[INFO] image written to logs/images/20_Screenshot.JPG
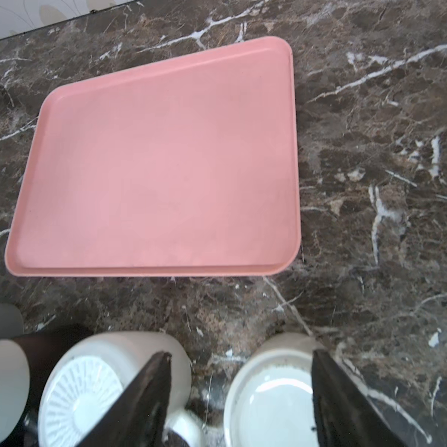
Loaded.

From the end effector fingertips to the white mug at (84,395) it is one hundred forty-nine millimetres.
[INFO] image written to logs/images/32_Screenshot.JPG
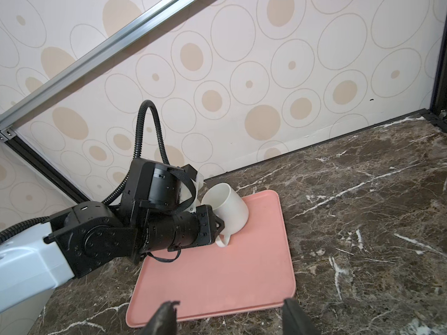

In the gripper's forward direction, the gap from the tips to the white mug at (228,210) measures three hundred forty-nine millimetres.
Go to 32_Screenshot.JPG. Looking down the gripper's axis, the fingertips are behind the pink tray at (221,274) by two hundred sixty-seven millimetres.
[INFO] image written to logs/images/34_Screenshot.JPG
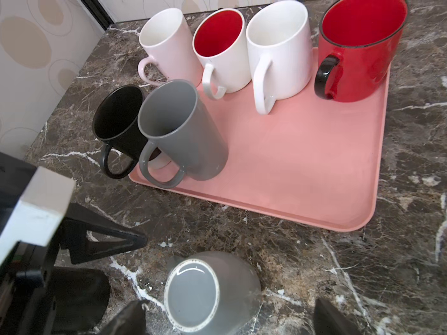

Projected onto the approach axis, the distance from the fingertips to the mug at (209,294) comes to fifty-seven millimetres.
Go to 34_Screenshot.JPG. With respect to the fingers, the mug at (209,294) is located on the left.
